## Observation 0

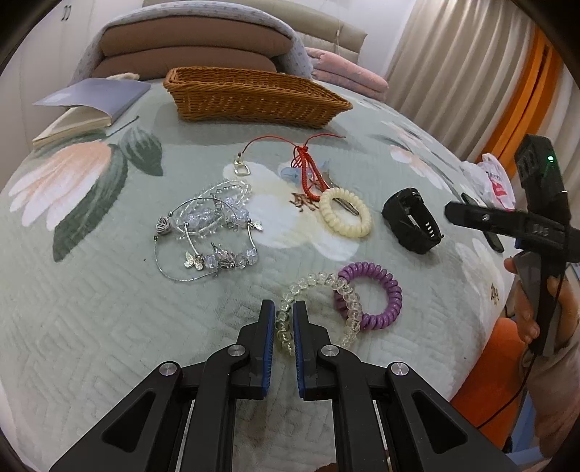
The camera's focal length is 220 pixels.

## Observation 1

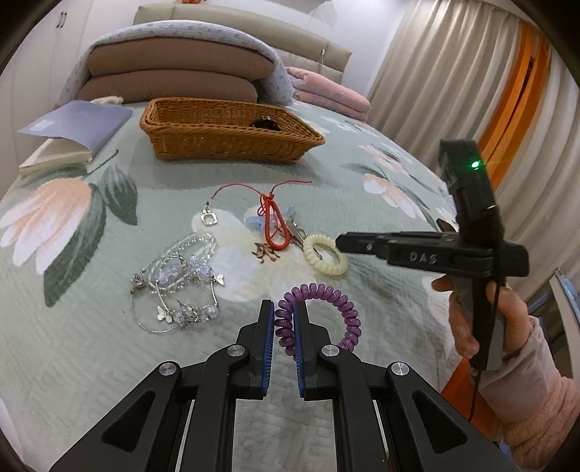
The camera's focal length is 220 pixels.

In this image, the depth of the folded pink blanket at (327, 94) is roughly 1.212 meters.
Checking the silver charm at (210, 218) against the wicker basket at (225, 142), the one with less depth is the silver charm.
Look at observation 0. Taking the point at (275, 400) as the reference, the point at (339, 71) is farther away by 0.981 meters.
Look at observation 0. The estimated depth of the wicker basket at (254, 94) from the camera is 0.237 meters.
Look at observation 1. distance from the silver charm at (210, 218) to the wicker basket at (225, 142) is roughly 0.128 meters
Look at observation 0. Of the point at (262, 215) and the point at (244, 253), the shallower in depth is the point at (244, 253).
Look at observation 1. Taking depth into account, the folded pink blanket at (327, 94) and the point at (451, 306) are 1.504 meters apart.
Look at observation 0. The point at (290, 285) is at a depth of 0.134 meters.
